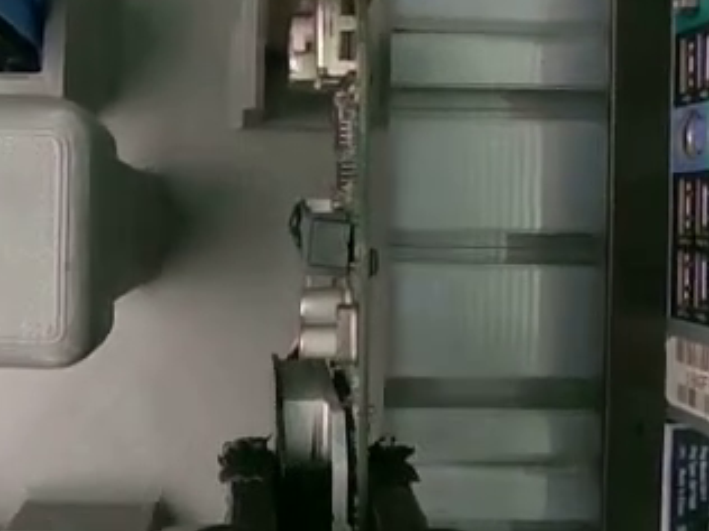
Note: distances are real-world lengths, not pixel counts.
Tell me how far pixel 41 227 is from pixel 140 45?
15.0cm

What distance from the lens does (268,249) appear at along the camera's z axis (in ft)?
0.77

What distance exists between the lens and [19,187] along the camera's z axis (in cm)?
9.1

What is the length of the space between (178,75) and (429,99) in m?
0.07

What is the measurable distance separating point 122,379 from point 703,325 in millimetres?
146

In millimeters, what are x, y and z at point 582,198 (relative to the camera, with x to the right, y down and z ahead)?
(61, -18, 245)

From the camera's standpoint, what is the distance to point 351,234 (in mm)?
149

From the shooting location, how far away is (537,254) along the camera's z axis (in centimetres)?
24.6

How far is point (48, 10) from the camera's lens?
0.616 ft

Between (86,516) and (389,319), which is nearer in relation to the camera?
(86,516)

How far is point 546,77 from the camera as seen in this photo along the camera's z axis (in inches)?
9.56

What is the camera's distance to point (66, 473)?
0.765ft

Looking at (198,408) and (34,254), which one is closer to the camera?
(34,254)

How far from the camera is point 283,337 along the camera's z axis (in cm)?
23.8

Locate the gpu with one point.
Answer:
(330, 413)

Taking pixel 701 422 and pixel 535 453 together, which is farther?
pixel 535 453

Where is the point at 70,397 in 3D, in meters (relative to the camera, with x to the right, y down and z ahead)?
(-0.076, 0.035, 0.232)

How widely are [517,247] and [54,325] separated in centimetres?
17.1
